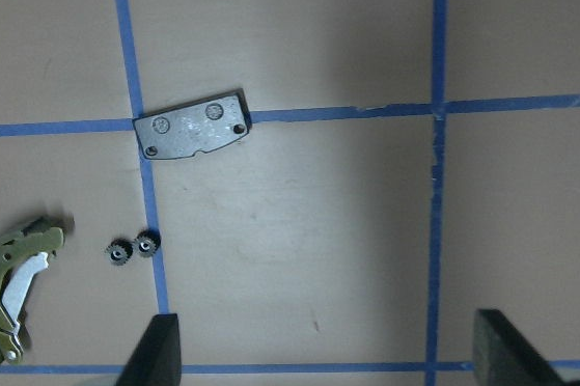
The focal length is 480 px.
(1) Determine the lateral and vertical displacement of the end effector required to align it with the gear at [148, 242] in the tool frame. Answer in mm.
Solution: The sideways and vertical offset from the gripper's axis to the gear at [148, 242] is 131 mm to the left and 51 mm down.
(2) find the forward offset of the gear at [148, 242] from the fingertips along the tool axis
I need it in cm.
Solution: About 24.5 cm, forward only.
